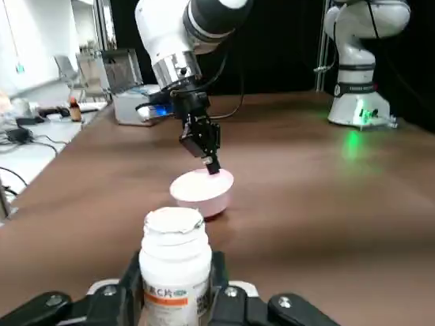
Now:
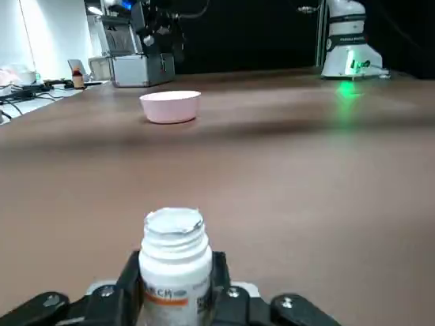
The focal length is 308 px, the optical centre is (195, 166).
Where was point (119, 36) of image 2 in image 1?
[119, 68]
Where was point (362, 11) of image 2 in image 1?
[372, 60]
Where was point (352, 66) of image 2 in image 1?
[360, 115]
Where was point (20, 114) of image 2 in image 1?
[24, 186]
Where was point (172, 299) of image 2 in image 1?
moved
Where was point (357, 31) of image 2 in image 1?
[366, 80]
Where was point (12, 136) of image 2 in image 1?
[26, 246]
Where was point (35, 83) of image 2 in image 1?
[29, 113]
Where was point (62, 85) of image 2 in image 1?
[58, 116]
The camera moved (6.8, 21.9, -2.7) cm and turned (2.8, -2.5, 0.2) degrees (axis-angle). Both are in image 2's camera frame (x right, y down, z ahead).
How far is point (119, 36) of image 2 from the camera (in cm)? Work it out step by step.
Same point in image 1: (119, 68)
Lens distortion: small
With the camera's turn undone = (119, 68) rotated by (-2.8, 2.5, -0.2) degrees = (134, 85)
Shift in y = 85 - 36 = 49 px
Pixels from centre = 85 - 166 = -81 px
Depth = (focal length * move down - pixels from centre * move ahead) / shift = (308 * 21.9 - (-81) * (-2.7)) / 49 = (6745.2 - 218.7) / 49 = 6526.5 / 49 = 133.2 cm
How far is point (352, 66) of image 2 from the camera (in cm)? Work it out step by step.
Same point in image 1: (360, 115)
Lens distortion: small
With the camera's turn undone = (360, 115) rotated by (-2.8, 2.5, -0.2) degrees = (376, 129)
Shift in y = 129 - 66 = 63 px
Pixels from centre = 129 - 166 = -37 px
Depth = (focal length * move down - pixels from centre * move ahead) / shift = (308 * 21.9 - (-37) * (-2.7)) / 63 = (6745.2 - 99.9) / 63 = 6645.3 / 63 = 105.5 cm
